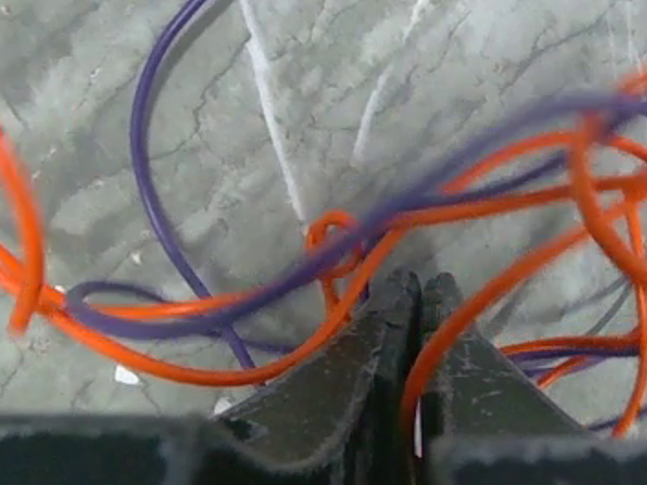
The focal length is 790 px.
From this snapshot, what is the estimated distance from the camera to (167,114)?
13.6 centimetres

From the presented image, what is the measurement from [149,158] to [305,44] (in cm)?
3.2

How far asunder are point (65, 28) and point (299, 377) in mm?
70

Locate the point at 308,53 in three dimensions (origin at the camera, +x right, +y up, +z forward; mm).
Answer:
(-2, 33, 138)

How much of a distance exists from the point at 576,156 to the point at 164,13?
82 millimetres

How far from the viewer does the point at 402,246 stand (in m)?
0.151

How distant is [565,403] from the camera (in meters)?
0.169

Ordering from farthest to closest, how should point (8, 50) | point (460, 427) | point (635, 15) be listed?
point (635, 15)
point (8, 50)
point (460, 427)

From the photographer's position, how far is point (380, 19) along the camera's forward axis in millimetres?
140

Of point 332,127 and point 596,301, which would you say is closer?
point 332,127

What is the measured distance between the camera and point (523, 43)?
0.147m

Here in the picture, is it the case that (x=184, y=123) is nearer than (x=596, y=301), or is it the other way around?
(x=184, y=123)

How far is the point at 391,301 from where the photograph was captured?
128mm

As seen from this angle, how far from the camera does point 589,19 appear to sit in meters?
0.149

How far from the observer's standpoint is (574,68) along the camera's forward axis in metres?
0.151

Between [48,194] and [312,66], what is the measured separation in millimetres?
48

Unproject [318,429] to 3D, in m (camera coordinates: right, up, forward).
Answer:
(0.000, -0.018, 0.079)

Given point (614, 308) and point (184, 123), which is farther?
point (614, 308)

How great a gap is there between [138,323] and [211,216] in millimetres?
22

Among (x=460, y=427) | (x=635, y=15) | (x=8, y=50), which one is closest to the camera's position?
(x=460, y=427)

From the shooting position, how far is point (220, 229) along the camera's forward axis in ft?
0.466

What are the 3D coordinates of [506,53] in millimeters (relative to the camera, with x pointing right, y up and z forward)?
(35, 36, 147)

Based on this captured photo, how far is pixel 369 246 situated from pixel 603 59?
0.061m
